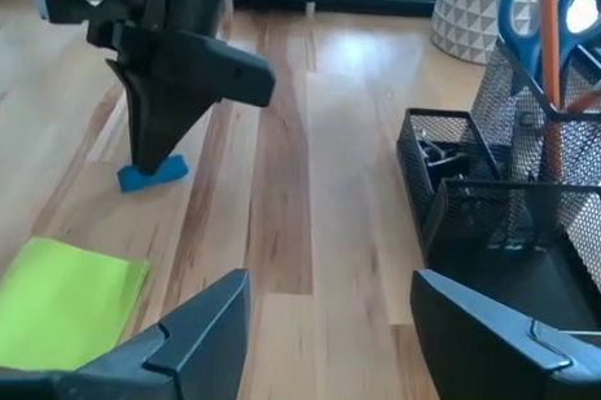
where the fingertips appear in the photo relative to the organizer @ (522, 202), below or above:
below
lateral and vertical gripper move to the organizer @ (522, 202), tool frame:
13.1 cm right, 3.0 cm down
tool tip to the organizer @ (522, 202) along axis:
15.4 cm
